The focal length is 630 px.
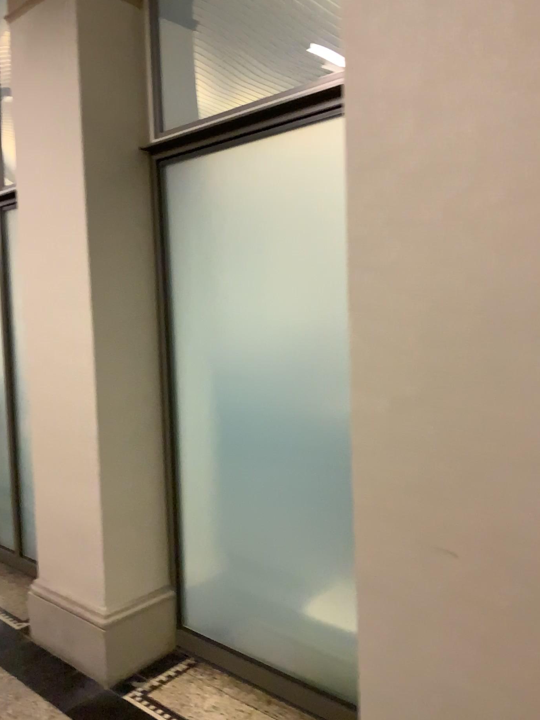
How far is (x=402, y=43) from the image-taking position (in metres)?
1.51

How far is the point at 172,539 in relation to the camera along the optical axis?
9.32ft

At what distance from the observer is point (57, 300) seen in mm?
2607

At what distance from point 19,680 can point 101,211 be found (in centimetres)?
194

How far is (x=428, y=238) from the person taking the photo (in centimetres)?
151

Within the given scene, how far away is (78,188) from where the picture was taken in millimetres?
2496

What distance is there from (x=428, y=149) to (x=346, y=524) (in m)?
1.26

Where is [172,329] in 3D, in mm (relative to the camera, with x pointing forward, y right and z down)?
(2737, -425, -132)

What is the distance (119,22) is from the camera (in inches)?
101

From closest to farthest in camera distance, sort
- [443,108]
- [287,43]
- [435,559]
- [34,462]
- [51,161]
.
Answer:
1. [443,108]
2. [435,559]
3. [287,43]
4. [51,161]
5. [34,462]

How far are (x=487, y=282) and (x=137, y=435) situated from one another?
175 centimetres

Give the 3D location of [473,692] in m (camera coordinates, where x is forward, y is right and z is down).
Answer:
(1.53, 0.49, 0.80)

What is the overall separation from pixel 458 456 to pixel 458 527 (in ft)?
0.57

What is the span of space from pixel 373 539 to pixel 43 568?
6.07 ft

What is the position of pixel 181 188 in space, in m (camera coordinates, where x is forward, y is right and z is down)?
(2.60, -0.37, -0.71)

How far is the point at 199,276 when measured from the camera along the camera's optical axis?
2.56m

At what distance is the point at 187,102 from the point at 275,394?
1229 mm

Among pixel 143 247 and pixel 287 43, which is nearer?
pixel 287 43

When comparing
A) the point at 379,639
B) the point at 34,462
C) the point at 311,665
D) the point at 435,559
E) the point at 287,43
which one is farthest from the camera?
the point at 34,462

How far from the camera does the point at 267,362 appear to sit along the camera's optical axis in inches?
92.9

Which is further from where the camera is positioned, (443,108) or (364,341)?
(364,341)

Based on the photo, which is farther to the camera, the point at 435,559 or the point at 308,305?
the point at 308,305

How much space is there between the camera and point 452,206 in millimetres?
1461
